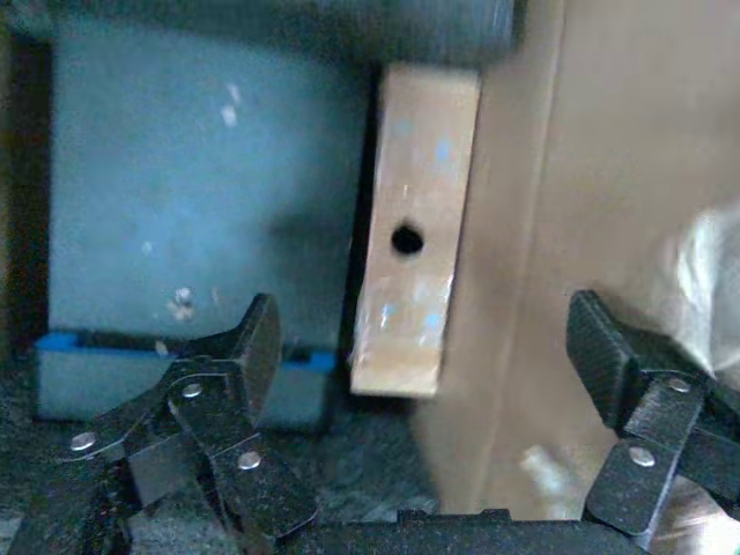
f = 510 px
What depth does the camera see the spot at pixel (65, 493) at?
83 mm.

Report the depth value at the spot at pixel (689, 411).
Close to 94 mm.

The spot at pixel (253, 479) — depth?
Estimated at 82 mm.

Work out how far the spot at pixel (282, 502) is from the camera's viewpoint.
It's 77 mm away.

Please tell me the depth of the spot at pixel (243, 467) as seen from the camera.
84 mm from the camera.

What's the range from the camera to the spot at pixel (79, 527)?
76 mm from the camera.

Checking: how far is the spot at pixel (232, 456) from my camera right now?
It's roughly 87 mm from the lens.

